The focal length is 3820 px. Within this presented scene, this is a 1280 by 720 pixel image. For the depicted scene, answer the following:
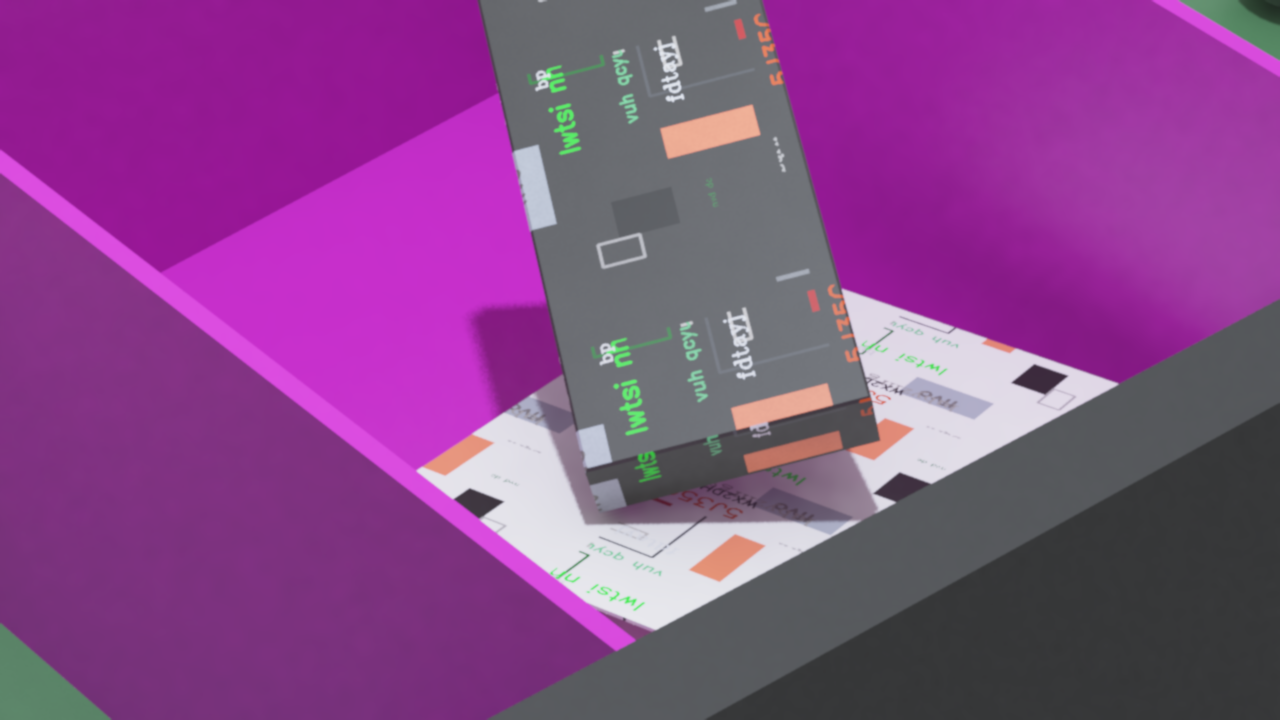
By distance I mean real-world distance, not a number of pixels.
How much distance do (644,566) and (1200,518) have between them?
32.8cm

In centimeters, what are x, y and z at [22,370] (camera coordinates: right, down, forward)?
(-16.4, 0.3, 101.3)

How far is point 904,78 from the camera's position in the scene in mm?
1162

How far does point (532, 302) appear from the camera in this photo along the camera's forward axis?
1.210 meters

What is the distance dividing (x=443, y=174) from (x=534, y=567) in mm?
390

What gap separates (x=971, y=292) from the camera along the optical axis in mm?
1183

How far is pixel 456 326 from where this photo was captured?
3.932 feet

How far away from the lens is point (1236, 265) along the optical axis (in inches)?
43.06

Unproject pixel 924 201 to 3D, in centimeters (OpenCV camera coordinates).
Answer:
(8.8, -4.9, 118.0)

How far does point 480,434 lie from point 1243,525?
0.386m

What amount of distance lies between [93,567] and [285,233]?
21.8 centimetres

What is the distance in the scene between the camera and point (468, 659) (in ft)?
2.994

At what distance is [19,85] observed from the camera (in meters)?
1.111

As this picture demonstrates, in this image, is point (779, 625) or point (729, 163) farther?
point (729, 163)

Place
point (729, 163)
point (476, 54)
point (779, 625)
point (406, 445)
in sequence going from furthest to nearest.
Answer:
1. point (476, 54)
2. point (406, 445)
3. point (729, 163)
4. point (779, 625)

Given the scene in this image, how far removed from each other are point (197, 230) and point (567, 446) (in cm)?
20.9

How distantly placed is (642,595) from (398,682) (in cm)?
7.6

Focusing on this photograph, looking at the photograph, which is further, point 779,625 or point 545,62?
point 545,62

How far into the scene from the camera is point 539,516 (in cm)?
101.5

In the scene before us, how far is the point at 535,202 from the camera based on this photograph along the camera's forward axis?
104.1 cm

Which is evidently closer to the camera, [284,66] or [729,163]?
[729,163]

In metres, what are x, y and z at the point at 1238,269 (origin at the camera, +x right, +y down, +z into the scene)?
(0.172, -0.026, 1.094)

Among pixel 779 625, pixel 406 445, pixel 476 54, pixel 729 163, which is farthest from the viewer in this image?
pixel 476 54
